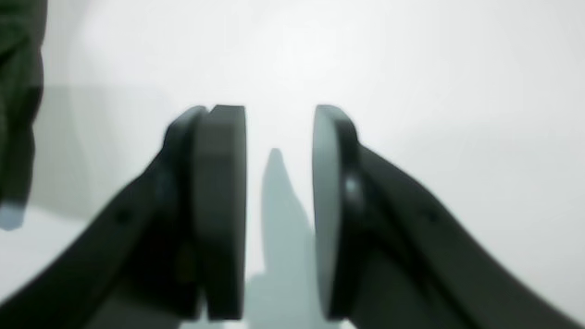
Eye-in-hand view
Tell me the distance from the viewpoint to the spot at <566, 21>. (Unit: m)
Close to 0.171 m.
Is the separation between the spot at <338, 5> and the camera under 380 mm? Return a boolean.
True
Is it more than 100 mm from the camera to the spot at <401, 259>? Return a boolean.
False
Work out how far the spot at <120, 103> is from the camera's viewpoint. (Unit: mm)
Maybe 164 mm.
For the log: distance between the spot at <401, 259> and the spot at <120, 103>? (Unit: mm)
Just about 118 mm.
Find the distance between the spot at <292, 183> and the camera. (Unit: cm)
Close to 17.0 cm.
